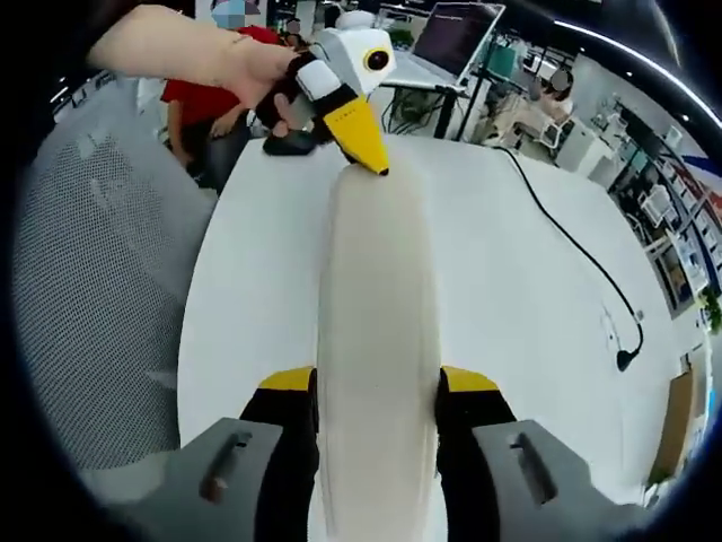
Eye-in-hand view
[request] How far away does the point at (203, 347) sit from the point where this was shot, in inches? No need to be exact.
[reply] 7 in or so.
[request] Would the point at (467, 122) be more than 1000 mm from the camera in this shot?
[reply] Yes.
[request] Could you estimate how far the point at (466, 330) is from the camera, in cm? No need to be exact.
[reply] Maybe 23 cm.
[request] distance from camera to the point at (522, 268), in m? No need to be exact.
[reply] It's about 0.28 m away.
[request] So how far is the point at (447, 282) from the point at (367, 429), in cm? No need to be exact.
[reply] Straight line: 20 cm.
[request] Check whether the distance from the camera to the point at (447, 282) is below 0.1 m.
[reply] No.
